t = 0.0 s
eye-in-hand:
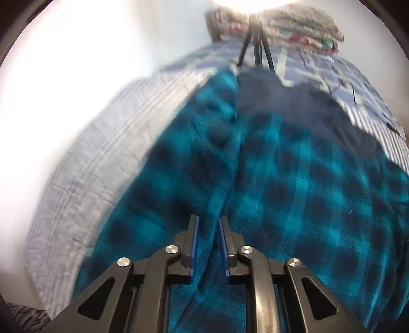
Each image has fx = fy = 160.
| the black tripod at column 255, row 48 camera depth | 0.299 metres |
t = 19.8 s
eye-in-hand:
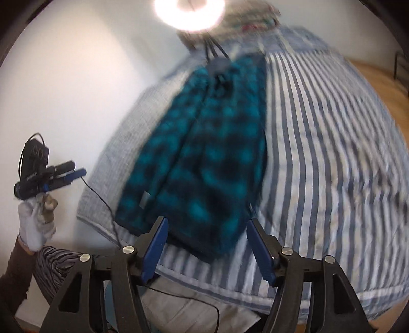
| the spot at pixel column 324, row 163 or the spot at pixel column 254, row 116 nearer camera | The spot at pixel column 324, row 163 |
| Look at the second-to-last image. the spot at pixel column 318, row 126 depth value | 0.201 metres |
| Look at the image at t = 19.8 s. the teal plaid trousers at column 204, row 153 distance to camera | 0.269 metres |
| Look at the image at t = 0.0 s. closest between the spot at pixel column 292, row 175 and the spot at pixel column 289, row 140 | The spot at pixel column 292, row 175 |
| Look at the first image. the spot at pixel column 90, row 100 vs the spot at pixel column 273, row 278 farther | The spot at pixel column 90, row 100 |
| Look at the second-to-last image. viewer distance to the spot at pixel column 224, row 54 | 0.505 metres |
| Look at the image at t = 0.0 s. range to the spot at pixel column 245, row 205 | 0.161 metres |
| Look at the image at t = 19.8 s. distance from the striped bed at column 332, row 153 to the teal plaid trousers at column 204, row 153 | 0.227 metres |
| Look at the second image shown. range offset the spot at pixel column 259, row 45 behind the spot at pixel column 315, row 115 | 0.332 metres |
